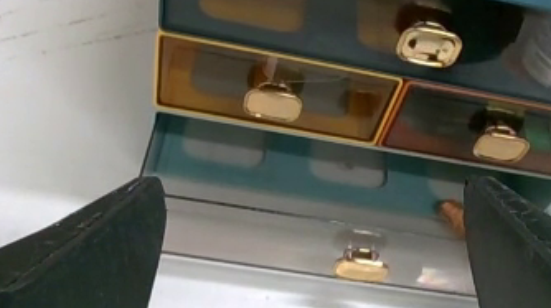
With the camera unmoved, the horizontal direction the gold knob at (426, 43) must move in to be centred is left.
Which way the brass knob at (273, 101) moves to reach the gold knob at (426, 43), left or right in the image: right.
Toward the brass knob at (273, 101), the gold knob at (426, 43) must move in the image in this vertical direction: down.
